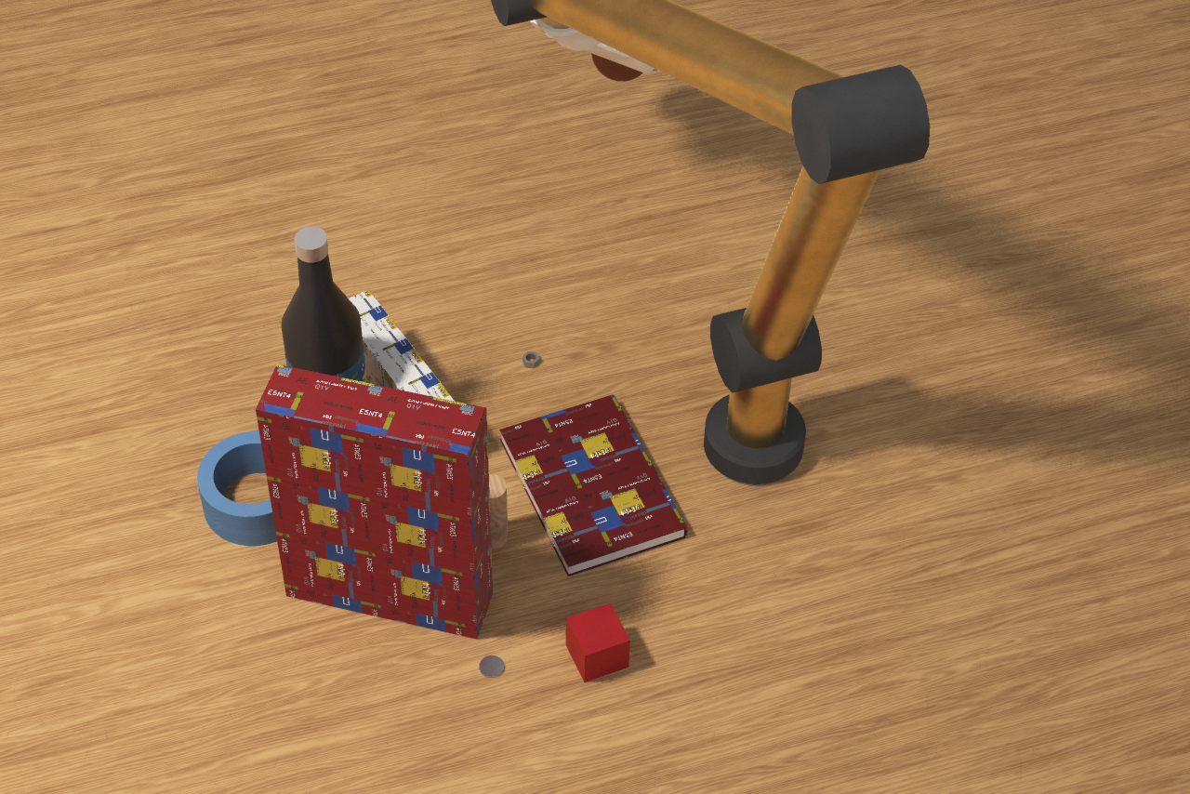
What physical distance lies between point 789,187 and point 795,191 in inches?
25.52

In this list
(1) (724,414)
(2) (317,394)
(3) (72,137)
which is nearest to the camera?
(2) (317,394)

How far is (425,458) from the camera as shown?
182.0 centimetres

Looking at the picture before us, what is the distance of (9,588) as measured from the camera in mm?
2044

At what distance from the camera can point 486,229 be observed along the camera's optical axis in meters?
2.371

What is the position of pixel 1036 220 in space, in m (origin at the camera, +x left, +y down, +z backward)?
(-0.501, -0.200, -2.395)

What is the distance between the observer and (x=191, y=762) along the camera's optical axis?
1.924 m

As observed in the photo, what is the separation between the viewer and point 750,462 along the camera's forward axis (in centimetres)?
211.7

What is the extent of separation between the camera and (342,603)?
202.8 cm

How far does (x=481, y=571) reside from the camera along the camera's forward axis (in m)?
1.964

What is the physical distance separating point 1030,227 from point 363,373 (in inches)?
31.65

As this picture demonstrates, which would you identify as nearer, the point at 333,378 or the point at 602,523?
the point at 333,378

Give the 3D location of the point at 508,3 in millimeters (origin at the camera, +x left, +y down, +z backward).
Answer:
(83, -378, -2026)

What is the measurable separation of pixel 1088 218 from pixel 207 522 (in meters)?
1.045

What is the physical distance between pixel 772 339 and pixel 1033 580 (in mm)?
365

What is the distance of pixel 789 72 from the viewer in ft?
5.645

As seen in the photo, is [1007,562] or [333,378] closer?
[333,378]
